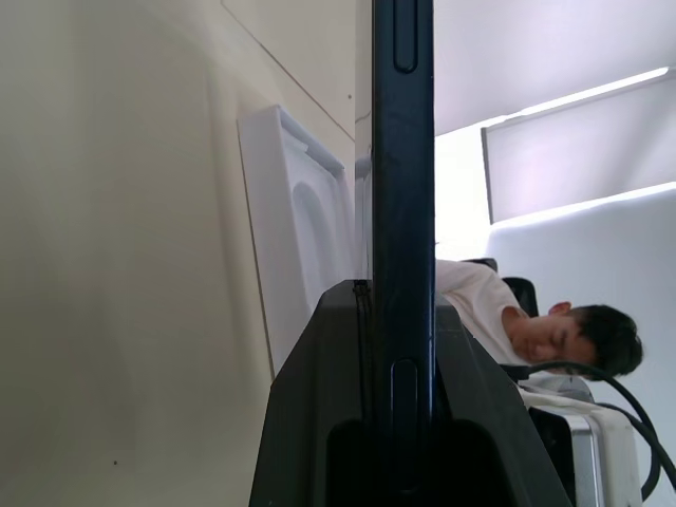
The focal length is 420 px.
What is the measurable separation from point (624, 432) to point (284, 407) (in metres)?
0.176

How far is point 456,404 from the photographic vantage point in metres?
0.061

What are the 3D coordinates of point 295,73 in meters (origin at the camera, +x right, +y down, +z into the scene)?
(-0.037, -0.155, 0.355)

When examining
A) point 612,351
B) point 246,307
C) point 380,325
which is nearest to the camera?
point 380,325

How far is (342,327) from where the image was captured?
0.238 ft

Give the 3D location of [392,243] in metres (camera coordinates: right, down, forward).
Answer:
(0.008, -0.002, 0.062)

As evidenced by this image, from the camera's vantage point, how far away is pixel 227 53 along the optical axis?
0.255m

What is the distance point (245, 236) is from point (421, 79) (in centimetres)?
18.1

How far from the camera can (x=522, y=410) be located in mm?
65

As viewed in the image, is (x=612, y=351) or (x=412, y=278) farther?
(x=612, y=351)

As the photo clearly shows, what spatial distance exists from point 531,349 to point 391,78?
3.240 feet

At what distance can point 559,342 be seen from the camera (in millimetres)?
911

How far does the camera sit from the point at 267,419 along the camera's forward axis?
0.064 metres

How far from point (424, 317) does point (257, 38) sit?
299 millimetres

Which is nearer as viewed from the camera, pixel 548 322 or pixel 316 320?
pixel 316 320

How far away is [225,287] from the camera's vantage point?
0.204 metres

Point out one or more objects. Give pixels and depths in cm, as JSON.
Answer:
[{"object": "person", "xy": [575, 337], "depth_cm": 90.3}]

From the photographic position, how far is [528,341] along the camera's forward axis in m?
0.927
